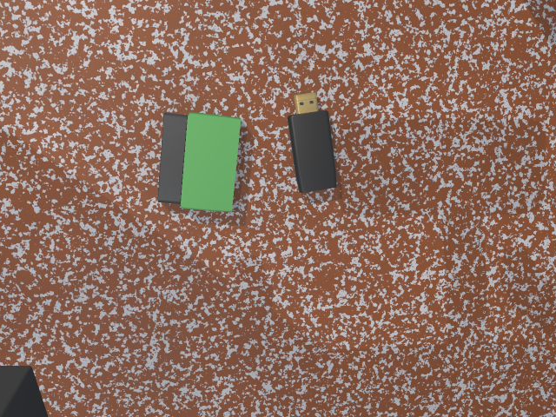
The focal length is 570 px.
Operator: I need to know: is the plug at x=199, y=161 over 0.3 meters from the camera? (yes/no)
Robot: No
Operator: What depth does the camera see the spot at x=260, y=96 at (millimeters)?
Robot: 206 millimeters
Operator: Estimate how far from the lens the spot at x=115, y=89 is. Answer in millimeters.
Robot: 200 millimeters
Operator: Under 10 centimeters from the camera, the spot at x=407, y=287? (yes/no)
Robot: No
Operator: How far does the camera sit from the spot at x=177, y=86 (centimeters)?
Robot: 20.2 centimeters
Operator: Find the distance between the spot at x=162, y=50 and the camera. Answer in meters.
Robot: 0.199 meters
